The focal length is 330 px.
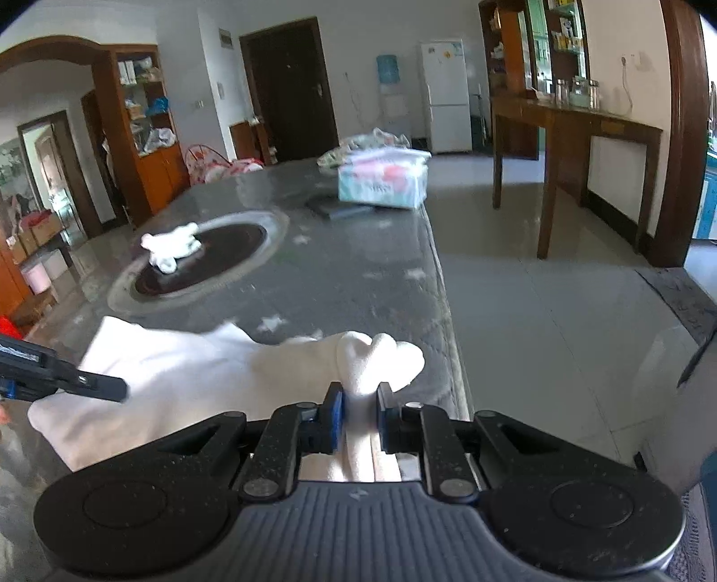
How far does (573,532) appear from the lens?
0.04m

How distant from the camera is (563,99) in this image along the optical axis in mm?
1341

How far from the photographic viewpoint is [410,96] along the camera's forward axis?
134.79 inches

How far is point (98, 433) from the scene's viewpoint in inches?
6.20

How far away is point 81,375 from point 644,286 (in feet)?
6.42

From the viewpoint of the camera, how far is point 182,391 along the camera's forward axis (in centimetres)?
18.8

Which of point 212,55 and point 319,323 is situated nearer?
point 319,323

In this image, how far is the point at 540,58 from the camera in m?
2.43

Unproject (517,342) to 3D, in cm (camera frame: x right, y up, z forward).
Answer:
(58.6, -12.0, 112.1)

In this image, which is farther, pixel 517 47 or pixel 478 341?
pixel 517 47

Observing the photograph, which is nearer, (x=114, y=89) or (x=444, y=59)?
(x=114, y=89)

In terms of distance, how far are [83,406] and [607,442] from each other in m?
1.14

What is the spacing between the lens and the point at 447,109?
3187mm

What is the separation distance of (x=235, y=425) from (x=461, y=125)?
13.287ft

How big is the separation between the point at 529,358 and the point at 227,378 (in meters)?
1.10

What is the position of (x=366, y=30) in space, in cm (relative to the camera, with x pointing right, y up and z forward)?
(9.9, 338.9, 297.9)

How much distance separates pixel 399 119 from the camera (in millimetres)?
3616

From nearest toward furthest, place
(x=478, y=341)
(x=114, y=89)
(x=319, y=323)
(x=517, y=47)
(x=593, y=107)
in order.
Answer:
(x=319, y=323)
(x=478, y=341)
(x=593, y=107)
(x=114, y=89)
(x=517, y=47)

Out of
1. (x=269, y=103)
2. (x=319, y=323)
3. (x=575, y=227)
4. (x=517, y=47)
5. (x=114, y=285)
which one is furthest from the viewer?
(x=269, y=103)

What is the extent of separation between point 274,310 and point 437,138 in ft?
12.49

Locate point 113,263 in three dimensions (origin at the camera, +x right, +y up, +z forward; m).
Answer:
(-0.490, 0.092, 0.531)

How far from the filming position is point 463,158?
328.1 cm

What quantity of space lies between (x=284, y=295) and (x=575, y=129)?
1527 mm
